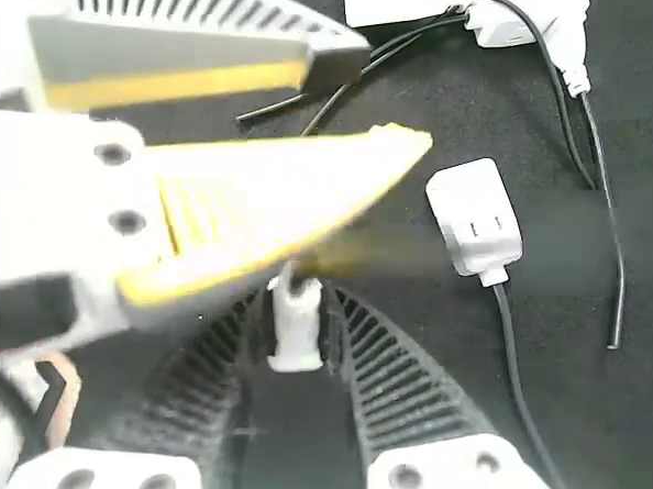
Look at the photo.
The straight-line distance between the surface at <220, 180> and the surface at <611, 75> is 26 centimetres.
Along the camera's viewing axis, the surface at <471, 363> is 23 centimetres out.
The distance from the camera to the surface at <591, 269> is 24 centimetres.
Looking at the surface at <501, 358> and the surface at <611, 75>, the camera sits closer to the surface at <501, 358>.
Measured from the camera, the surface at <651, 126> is 26 centimetres away.
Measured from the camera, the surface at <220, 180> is 8 centimetres away.
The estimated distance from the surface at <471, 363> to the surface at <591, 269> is 7 centimetres.
